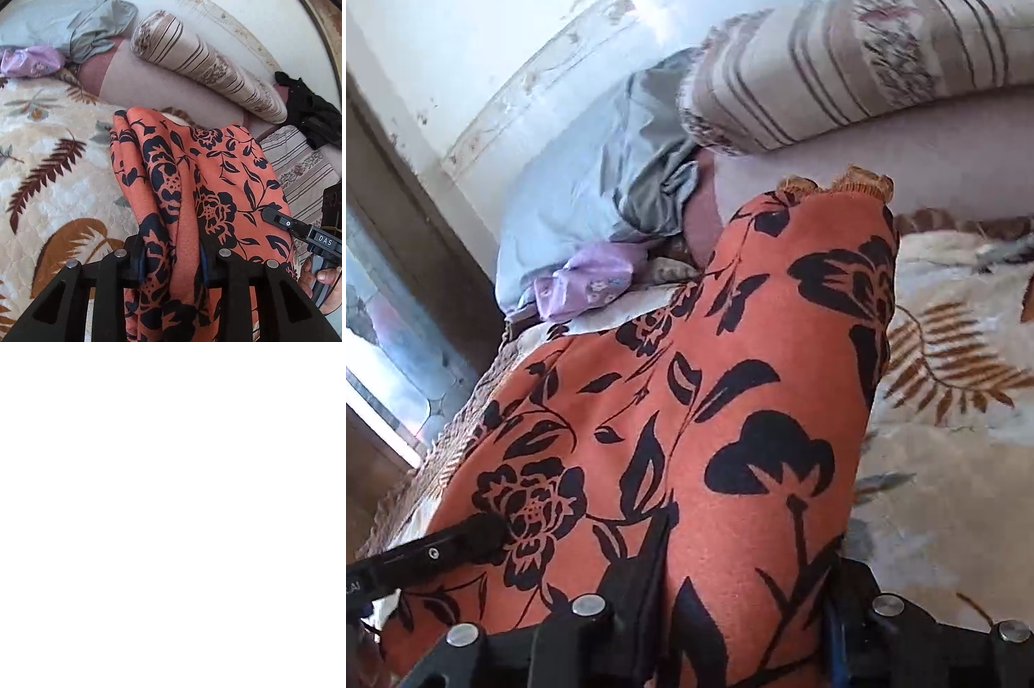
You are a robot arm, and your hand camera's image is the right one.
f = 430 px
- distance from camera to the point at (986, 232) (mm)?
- 390 millimeters
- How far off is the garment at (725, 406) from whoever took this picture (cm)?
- 10.4 centimeters
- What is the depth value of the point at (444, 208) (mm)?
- 1144 millimeters
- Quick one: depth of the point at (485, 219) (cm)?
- 122.9 centimeters
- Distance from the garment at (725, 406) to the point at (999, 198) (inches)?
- 19.1 inches
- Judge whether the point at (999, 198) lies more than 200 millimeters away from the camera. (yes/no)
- Yes
